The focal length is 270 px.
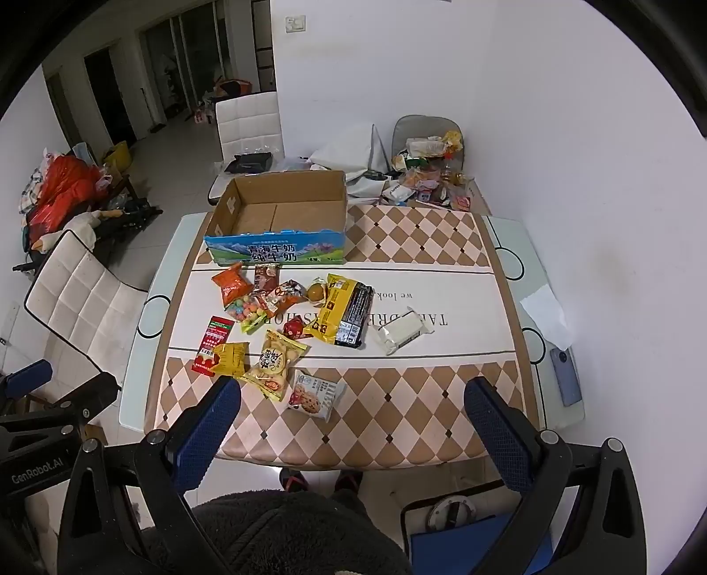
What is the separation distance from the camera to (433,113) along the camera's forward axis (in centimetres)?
107.4

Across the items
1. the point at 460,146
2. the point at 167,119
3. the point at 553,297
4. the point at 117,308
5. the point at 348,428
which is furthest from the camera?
the point at 167,119

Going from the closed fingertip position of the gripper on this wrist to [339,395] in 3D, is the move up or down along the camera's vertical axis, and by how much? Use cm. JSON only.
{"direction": "down", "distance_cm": 14.1}

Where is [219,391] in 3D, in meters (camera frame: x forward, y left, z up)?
(0.097, 0.053, -0.036)

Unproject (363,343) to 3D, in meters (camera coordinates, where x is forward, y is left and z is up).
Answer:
(0.552, -0.025, -0.087)

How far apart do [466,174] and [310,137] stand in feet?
2.706

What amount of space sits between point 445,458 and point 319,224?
2.087ft

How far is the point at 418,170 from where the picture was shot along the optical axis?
44.66 inches

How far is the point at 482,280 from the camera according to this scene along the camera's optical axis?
0.644 metres

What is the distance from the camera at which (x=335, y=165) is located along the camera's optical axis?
46.83 inches

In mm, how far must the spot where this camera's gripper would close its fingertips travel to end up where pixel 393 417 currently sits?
400

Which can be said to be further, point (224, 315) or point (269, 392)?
point (224, 315)

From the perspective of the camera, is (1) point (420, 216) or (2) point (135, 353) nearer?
(2) point (135, 353)

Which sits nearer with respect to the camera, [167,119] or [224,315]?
[224,315]

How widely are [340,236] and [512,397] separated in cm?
51.0

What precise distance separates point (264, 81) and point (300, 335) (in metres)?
3.967

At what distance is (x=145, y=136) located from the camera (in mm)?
2825

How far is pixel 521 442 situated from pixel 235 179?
81.9 cm

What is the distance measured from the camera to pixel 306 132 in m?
1.198

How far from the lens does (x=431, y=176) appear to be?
113.6 cm

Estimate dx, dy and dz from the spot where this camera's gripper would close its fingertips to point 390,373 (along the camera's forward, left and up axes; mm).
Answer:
(392, -77, -105)

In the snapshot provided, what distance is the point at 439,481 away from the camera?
3.143 feet

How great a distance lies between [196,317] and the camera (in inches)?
22.33

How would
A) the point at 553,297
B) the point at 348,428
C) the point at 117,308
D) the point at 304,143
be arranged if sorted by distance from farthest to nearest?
the point at 304,143 → the point at 117,308 → the point at 553,297 → the point at 348,428

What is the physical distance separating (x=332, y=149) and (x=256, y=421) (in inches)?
47.83

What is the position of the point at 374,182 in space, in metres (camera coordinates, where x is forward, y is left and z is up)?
(1.202, -0.108, 0.557)

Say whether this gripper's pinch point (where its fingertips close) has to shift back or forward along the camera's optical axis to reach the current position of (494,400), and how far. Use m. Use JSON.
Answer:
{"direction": "back", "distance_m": 0.039}
